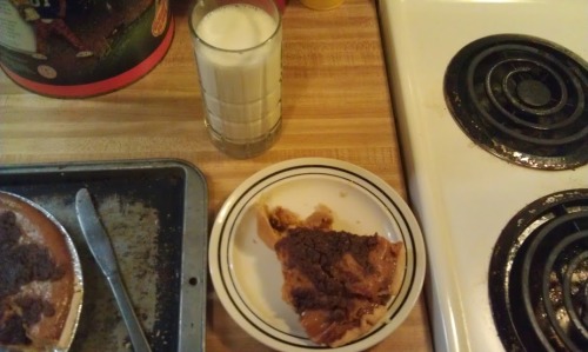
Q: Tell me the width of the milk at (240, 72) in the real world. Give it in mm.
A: approximately 71 mm
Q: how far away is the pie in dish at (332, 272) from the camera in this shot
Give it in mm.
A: approximately 675 mm
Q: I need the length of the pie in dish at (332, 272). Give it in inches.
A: approximately 5.5 in
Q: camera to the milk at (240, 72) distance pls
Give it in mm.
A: approximately 690 mm
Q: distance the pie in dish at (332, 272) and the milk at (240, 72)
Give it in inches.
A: approximately 7.3 in
